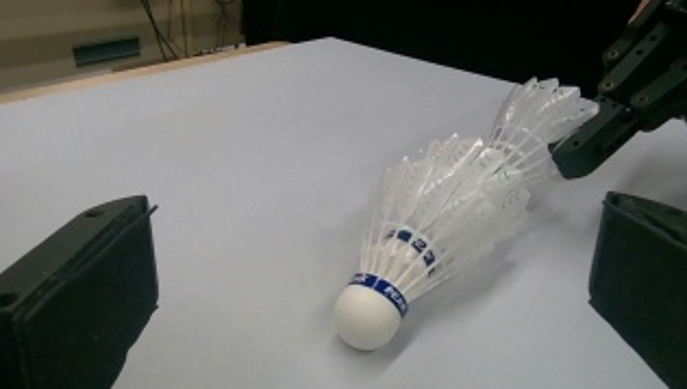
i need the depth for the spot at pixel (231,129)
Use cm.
37.3
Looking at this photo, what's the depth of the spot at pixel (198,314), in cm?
20.2
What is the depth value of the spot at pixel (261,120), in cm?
39.1
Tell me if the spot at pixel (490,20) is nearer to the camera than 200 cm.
yes
